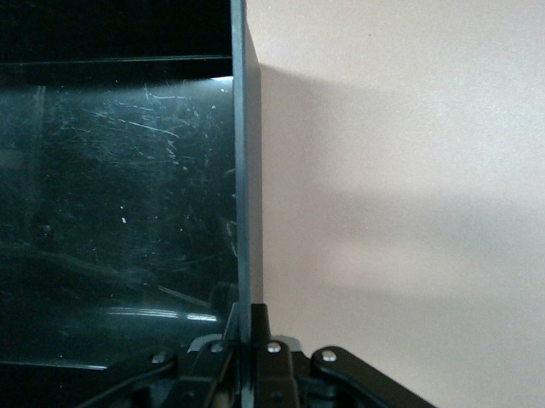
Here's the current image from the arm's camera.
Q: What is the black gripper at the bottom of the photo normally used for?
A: Grasping and holding objects
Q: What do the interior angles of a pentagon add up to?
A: 540 degrees
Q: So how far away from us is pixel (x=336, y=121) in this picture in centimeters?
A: Around 20.7 centimetres.
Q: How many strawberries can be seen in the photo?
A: None
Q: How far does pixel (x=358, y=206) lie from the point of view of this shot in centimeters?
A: Around 21.7 centimetres.
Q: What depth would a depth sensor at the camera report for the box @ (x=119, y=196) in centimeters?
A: Around 22.5 centimetres.
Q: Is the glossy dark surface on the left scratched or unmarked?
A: Scratched
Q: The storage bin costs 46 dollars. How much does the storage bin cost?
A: 46 dollars
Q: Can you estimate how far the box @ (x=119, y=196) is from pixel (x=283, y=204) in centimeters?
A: Around 11.3 centimetres.
